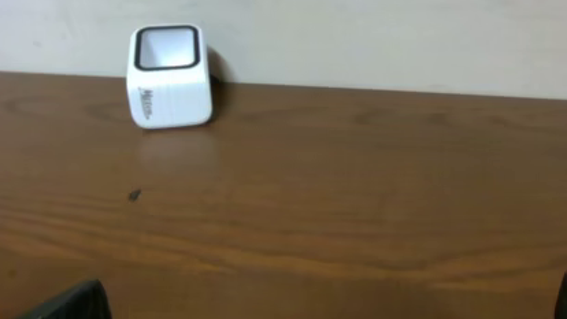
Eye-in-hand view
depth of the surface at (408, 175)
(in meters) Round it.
Estimated at 0.42 m.
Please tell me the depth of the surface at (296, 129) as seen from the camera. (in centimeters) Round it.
Approximately 50 cm.
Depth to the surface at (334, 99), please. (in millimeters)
564 mm.
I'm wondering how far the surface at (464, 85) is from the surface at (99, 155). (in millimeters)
roughly 441 mm
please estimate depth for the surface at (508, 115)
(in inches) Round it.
It's about 20 in away.
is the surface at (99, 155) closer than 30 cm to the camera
Nope.
